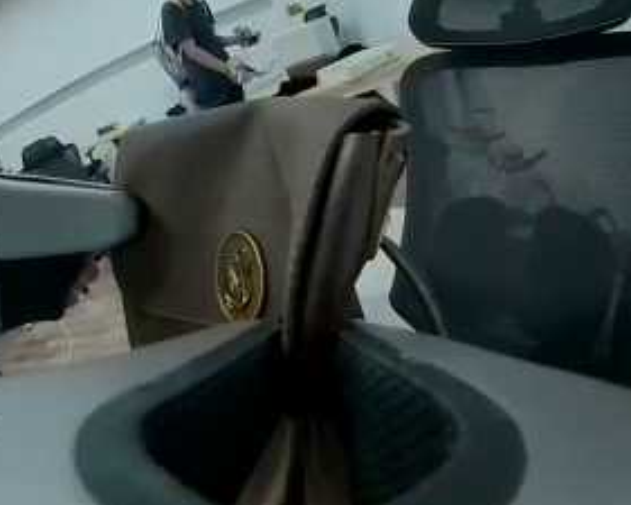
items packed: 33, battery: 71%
Q: Quick one: depth of the bag at pixel (218, 207)? Give it in cm.
A: 13.2
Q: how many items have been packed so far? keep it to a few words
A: 33 items
Q: How much greater is the camera distance to the point at (248, 189) than to the point at (232, 342)? Give it in cm.
A: 2.5
Q: Which one is farther, camera-wise: the strap at pixel (328, 241) or the chair at pixel (553, 182)?
A: chair
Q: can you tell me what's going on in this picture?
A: a gripper is holding a brown bag with a round gold emblem in an office, with a black mesh chair to the right and someone standing by a desk in the background.
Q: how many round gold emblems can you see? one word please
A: one
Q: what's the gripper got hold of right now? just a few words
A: a brown leather-look bag
Q: How far does the chair at pixel (553, 182) sit from the bag at pixel (218, 207)? Give it in cm.
A: 52.0
